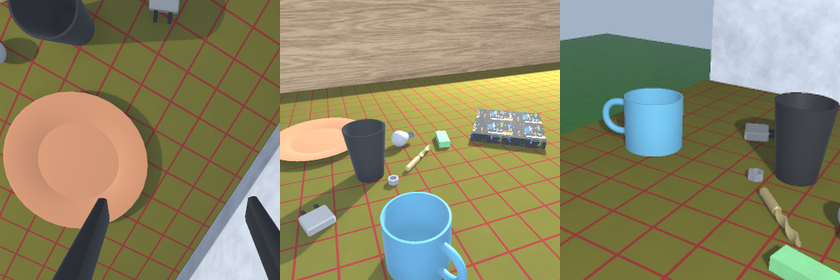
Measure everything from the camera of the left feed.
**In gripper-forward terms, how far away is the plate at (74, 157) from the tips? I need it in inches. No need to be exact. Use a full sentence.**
Along where the gripper points, the separation between its tips and the plate at (74, 157) is 10 inches.

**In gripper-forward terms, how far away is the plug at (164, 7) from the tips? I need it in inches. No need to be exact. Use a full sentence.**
Along where the gripper points, the separation between its tips and the plug at (164, 7) is 12 inches.

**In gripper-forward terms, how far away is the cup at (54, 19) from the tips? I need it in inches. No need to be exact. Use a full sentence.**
Along where the gripper points, the separation between its tips and the cup at (54, 19) is 12 inches.

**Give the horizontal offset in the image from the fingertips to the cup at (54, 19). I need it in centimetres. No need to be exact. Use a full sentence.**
Measured left/right from the fingertips, the cup at (54, 19) sits 17 centimetres left.

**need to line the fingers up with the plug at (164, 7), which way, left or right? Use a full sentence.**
Aligning the TCP with the plug at (164, 7) requires a shift to the left.

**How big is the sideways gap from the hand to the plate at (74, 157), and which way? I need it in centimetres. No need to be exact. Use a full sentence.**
The left/right gap between the gripper fingers and the plate at (74, 157) measures 17 centimetres left.

